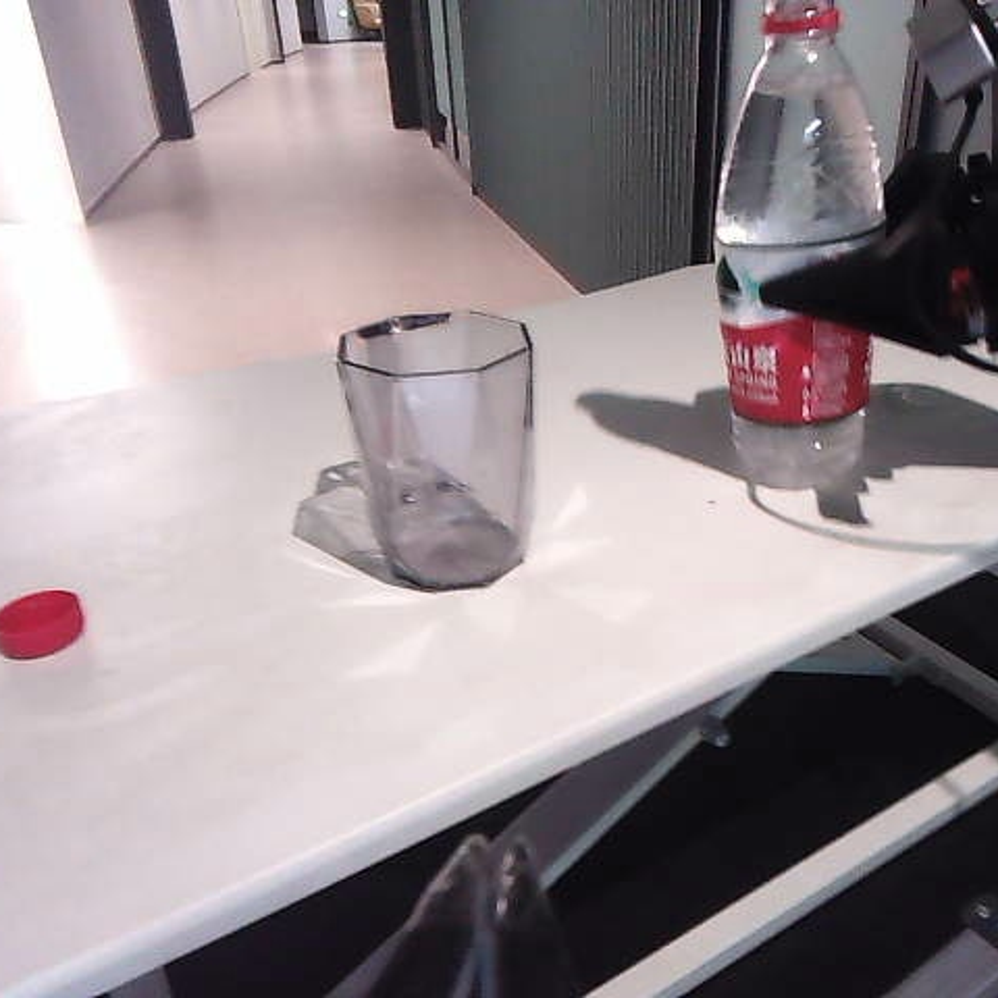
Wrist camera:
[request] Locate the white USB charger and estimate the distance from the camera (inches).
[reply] I don't see the white USB charger anywhere in the frame.
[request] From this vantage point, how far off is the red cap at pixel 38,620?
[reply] It's about 14.8 inches away.
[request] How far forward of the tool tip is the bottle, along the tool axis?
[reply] Around 14.2 inches forward.
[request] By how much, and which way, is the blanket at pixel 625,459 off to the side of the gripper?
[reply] I don't see the blanket anywhere in the frame.
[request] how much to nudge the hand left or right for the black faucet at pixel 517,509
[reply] This photo doesn't show any black faucet.
